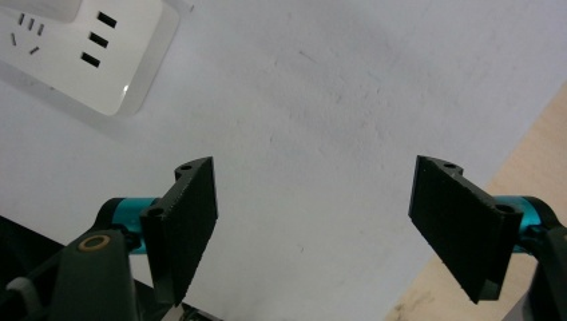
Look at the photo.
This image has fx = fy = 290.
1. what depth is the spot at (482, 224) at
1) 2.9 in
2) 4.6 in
1
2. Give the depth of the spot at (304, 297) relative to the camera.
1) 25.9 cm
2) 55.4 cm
1
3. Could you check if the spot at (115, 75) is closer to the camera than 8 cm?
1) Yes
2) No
2
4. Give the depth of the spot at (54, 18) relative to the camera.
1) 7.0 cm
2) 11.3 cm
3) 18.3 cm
3
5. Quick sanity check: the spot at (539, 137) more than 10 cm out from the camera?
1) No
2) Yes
2
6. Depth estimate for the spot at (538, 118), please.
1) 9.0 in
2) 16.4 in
1
